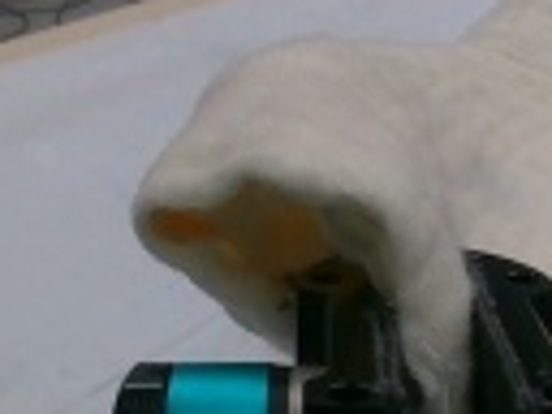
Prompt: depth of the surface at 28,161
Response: 40 centimetres

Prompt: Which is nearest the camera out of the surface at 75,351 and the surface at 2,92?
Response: The surface at 75,351

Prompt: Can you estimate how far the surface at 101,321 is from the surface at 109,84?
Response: 19 centimetres

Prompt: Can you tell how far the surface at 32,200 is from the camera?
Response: 38 centimetres

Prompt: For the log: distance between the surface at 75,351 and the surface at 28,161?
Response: 13 centimetres

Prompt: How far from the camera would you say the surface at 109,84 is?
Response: 47 centimetres

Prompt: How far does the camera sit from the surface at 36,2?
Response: 245 centimetres

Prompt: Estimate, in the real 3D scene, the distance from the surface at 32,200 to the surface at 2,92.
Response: 11 centimetres

